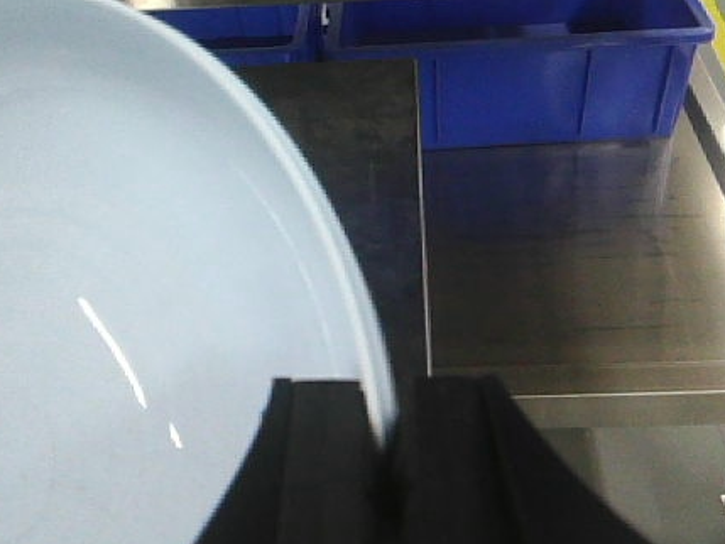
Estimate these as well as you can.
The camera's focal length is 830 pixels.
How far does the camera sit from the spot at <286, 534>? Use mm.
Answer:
86 mm
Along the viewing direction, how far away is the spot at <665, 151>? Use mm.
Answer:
1120 mm
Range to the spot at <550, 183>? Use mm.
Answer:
1103 mm
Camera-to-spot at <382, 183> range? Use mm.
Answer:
476 mm
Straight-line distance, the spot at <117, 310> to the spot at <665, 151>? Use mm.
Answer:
1063 mm
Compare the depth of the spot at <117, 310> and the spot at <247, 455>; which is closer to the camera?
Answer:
the spot at <247, 455>
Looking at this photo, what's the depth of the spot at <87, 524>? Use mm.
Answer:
175 mm
